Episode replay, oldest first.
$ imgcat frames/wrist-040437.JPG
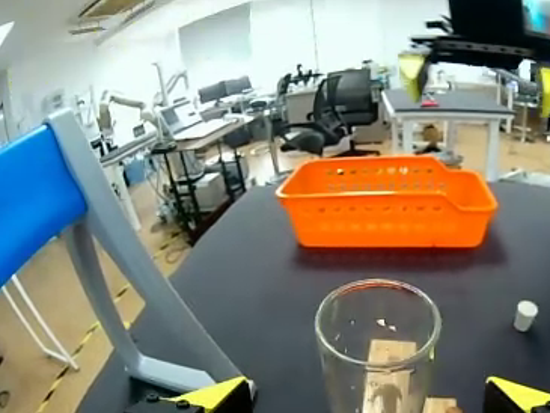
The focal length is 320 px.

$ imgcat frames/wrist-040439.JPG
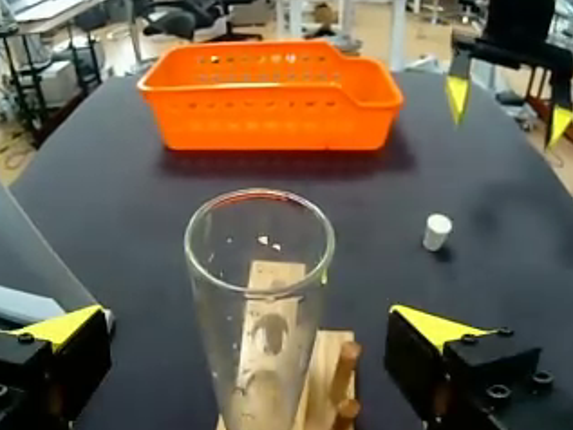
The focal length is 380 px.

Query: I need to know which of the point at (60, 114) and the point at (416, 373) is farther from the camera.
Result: The point at (60, 114)
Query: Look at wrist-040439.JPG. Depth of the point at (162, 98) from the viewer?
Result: 384 mm
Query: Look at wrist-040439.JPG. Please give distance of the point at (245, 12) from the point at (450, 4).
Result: 2639 mm
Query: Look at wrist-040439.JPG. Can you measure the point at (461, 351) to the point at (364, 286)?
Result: 227 mm
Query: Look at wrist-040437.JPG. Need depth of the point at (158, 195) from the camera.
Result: 3109 mm
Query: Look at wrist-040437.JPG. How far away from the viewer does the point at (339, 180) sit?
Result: 533 mm
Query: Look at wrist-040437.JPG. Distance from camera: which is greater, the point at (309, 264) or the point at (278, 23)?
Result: The point at (278, 23)
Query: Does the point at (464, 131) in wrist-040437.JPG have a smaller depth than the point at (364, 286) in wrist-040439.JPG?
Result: No
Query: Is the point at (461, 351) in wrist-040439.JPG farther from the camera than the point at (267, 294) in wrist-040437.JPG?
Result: No
